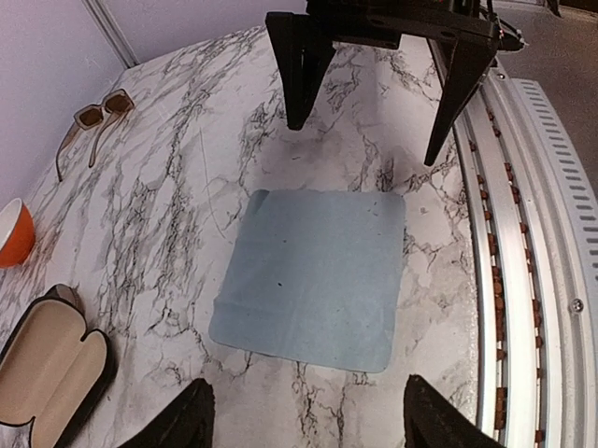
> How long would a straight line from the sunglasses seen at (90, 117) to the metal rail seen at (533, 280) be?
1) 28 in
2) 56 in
1
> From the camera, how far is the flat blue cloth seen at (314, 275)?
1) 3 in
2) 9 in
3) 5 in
2
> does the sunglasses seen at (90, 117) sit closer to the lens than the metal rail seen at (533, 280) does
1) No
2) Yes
1
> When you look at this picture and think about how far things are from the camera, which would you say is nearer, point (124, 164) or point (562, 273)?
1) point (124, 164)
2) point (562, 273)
2
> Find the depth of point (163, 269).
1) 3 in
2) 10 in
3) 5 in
2
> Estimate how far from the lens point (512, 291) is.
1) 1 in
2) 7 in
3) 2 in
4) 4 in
2
